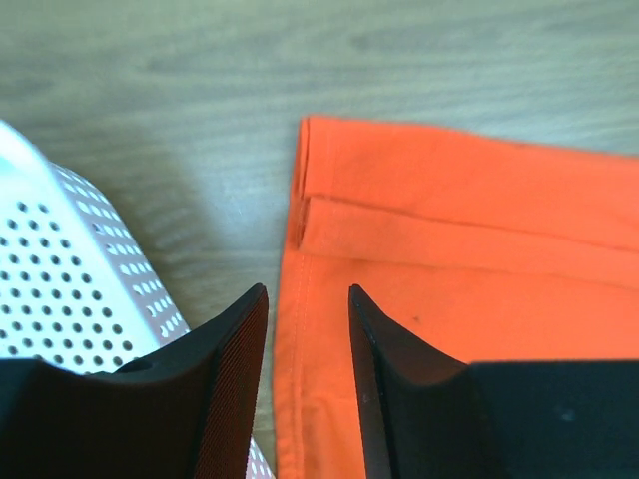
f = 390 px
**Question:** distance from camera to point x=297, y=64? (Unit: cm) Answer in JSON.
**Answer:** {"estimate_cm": 22.6}

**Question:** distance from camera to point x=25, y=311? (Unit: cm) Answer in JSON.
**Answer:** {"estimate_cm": 23.9}

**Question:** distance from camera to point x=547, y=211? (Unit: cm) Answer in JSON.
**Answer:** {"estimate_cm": 23.9}

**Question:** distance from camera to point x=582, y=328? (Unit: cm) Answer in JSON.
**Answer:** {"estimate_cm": 25.0}

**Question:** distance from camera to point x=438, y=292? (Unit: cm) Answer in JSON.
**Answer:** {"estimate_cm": 24.5}

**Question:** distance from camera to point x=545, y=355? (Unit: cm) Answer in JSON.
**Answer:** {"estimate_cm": 25.2}

